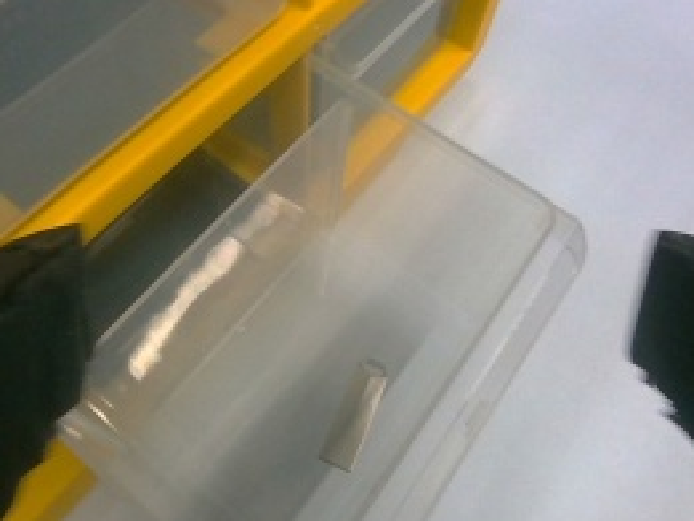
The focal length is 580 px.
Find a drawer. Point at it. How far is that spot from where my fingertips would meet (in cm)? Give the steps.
Where the fingertips would meet: pixel (357, 270), depth ≈ 11.4 cm
Drawer: pixel (307, 362), depth ≈ 23.1 cm
Ahead = object depth - fingertip depth = 23.1 - 11.4 = 11.7 cm
Right of the fingertips ≈ -1.0 cm
Down from the fingertips ≈ 4.5 cm
Distance = √(ahead² + right² + down²) = √(11.7² + (-1.0)² + 4.5²) = 12.6 cm
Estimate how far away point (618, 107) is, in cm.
30.4
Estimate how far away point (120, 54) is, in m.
0.120
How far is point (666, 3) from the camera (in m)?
0.347
